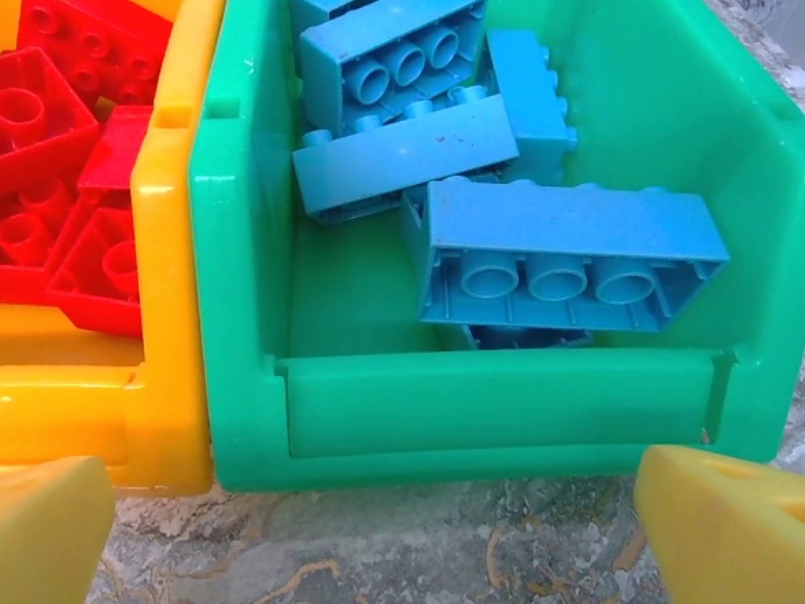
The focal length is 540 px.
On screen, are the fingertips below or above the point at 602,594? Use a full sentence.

In the photo, the fingertips are above the point at 602,594.

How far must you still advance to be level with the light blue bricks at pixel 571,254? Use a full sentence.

In the pointing direction, the distance still to close between the jaws and the light blue bricks at pixel 571,254 is 3.7 centimeters.

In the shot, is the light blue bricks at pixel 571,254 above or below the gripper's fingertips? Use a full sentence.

In the shot, the light blue bricks at pixel 571,254 is above the gripper's fingertips.

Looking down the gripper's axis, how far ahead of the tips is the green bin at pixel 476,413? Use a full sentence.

The green bin at pixel 476,413 lies ahead of the gripper tips, along the gripper axis, by 1.8 centimeters.

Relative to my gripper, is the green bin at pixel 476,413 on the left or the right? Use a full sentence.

Aligning the TCP with the green bin at pixel 476,413 requires a shift to the right.

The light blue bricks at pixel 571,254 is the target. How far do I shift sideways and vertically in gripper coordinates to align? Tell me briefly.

Move 4.3 centimeters right and 2.7 centimeters up.

